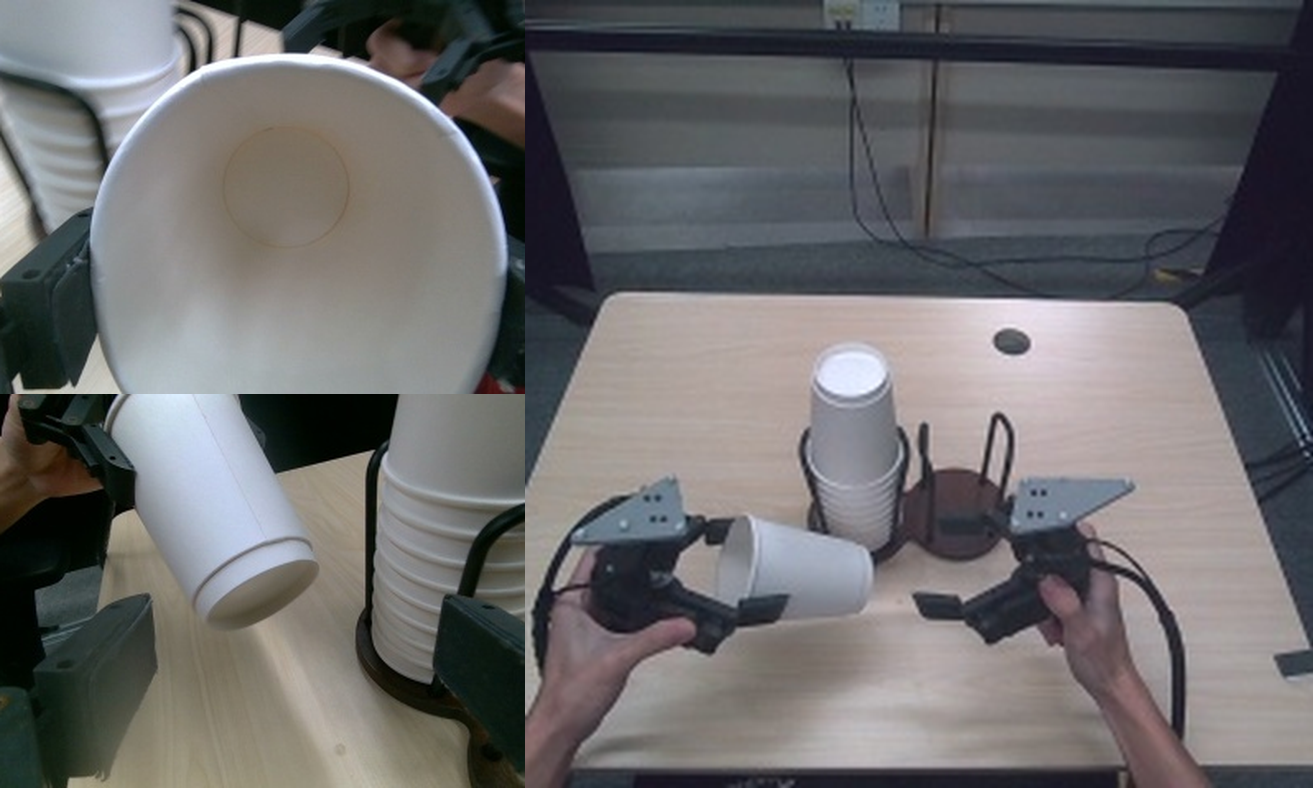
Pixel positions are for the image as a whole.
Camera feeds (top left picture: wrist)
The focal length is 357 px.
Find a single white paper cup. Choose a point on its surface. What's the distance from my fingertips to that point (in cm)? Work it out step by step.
Where the fingertips would meet: at (263, 220), depth ≈ 11.4 cm
Single white paper cup: at (294, 230), depth ≈ 12.7 cm
Forward = object depth - fingertip depth = 12.7 - 11.4 = 1.3 cm
Right of the fingertips ≈ 1.2 cm
Down from the fingertips ≈ 0.4 cm
Distance = sqrt(forward^2 + right^2 + down^2) = sqrt(1.3^2 + 1.2^2 + 0.4^2) = 1.8 cm
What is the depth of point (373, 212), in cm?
9.8
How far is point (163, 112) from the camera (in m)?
0.068
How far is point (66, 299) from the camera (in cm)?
6.6
